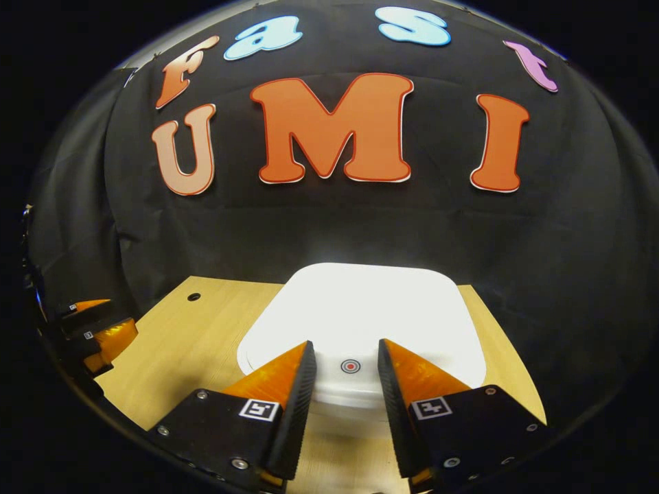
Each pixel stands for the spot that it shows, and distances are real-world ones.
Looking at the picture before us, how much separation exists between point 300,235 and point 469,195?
17.47 inches

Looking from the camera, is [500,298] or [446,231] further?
[500,298]

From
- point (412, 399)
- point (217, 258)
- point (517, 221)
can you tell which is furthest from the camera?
point (217, 258)

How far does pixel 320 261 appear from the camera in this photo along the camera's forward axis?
62.3cm

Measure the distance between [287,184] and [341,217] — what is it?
0.523 ft

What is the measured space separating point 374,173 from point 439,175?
146mm

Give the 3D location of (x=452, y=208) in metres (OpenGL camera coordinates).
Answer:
(0.285, 0.104, -0.450)

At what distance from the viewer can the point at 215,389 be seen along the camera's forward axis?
0.33m

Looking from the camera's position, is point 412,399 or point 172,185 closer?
point 412,399

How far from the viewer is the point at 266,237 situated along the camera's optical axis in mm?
611

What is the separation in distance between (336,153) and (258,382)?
46.0 cm

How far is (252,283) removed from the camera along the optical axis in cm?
75.6

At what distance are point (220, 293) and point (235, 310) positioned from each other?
0.452ft

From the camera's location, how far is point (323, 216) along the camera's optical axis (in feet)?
1.75

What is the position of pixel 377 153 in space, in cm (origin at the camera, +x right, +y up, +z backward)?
(9.8, 22.3, -41.1)

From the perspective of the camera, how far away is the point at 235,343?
48.0 centimetres

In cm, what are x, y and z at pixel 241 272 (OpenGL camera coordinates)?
(-31.3, -9.8, -72.9)

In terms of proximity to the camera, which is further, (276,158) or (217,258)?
(217,258)

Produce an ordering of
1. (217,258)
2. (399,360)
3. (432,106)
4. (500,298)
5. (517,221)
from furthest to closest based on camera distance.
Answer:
(217,258) > (500,298) > (517,221) > (432,106) > (399,360)

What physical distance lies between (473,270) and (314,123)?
606mm

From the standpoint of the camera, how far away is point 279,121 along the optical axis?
0.40 meters

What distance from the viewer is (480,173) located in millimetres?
378

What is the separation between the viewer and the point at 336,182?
472mm
